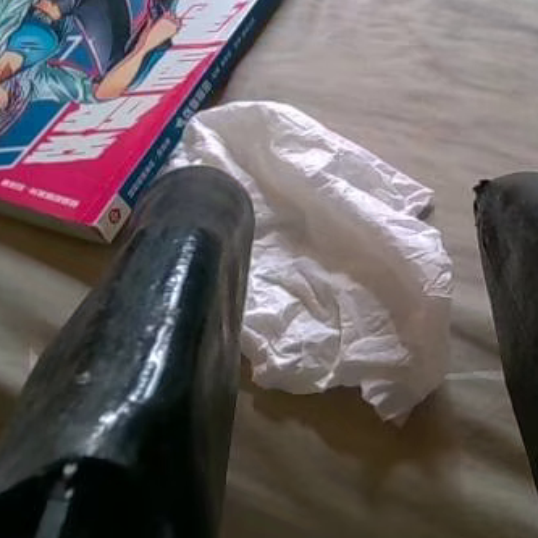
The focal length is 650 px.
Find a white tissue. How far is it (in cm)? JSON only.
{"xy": [348, 302], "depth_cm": 22.6}
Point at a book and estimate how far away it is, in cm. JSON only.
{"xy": [39, 96], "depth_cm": 29.1}
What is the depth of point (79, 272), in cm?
25.2
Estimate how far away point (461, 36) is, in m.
0.33
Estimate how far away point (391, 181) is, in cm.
25.6
